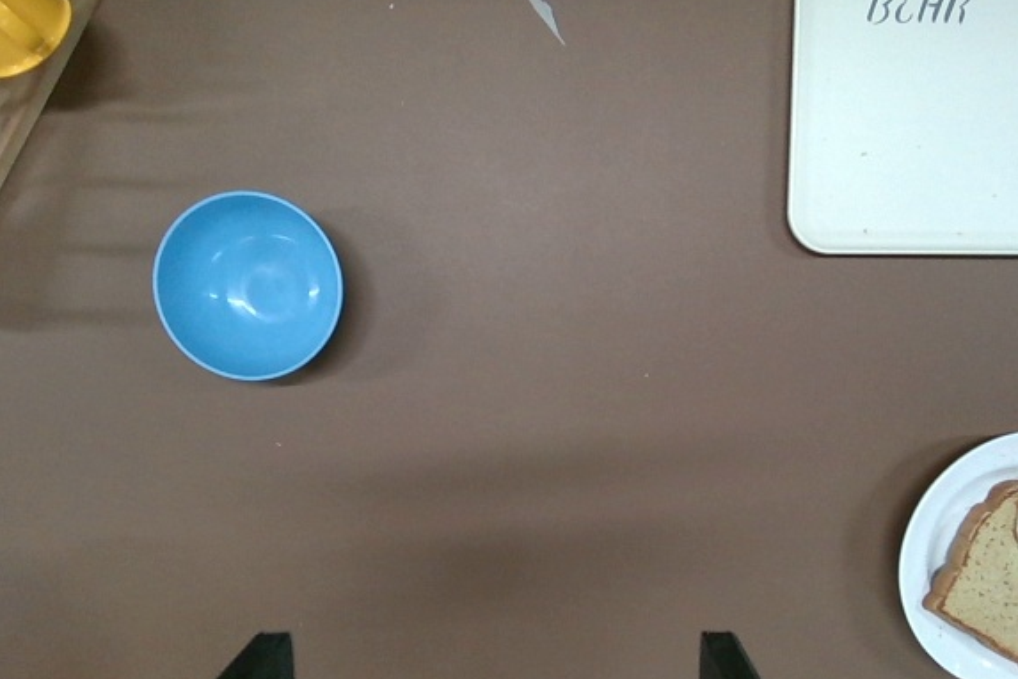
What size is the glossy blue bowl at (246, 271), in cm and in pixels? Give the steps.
Physical size ≈ 13.3 cm
Opposite edges: (178, 217), (315, 354)
Size in the image = √((315 - 178)² + (354 - 217)²) = 194 px
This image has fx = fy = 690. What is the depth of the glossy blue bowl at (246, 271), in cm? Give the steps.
Distance from the camera = focal length · physical size / size in the image = 690 · 13.3 / 194 = 47.3 cm
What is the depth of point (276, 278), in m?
0.53
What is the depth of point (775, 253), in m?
0.55
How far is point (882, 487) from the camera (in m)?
0.57
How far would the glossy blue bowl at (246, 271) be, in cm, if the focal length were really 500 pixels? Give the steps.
Distance from the camera = focal length · physical size / size in the image = 500 · 13.3 / 194 = 34.3 cm
